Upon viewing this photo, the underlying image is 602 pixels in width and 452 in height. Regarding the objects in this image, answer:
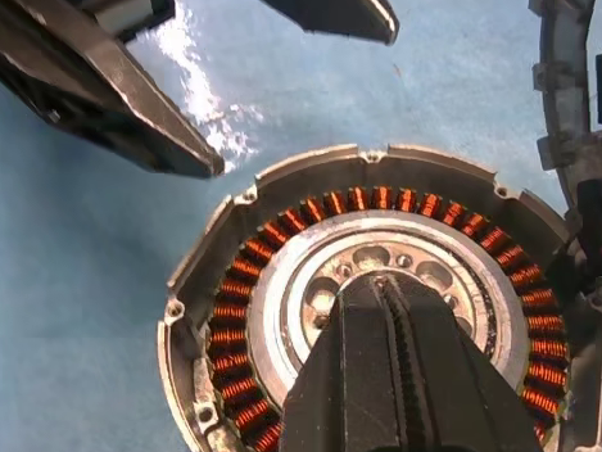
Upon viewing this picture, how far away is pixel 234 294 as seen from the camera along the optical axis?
11.5 centimetres

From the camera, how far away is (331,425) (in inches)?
2.37

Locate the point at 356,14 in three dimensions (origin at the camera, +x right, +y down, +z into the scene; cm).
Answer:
(1.3, -4.9, 11.7)

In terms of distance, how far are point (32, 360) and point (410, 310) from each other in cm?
10.5

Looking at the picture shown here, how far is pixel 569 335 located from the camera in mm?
103

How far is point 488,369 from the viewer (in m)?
0.068

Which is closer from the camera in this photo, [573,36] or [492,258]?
[573,36]

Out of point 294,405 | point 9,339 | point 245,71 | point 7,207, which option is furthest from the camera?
point 245,71

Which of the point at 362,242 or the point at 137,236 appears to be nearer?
the point at 362,242

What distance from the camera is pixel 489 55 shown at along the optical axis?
18.8 centimetres

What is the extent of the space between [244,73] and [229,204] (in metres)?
0.091

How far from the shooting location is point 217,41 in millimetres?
208

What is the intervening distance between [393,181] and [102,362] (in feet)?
0.286

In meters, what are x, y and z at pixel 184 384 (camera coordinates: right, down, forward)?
(-0.024, 0.033, 0.107)

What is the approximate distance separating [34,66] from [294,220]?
6.3 cm

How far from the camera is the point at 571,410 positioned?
0.097 m

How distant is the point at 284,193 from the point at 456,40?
11.3 cm

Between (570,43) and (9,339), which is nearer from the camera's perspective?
(570,43)

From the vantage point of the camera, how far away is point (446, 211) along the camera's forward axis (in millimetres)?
114

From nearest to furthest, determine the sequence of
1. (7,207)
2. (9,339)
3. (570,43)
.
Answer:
(570,43) < (9,339) < (7,207)

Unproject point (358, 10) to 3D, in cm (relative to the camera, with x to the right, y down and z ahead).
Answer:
(1.3, -4.9, 11.6)

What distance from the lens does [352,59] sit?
0.641 feet
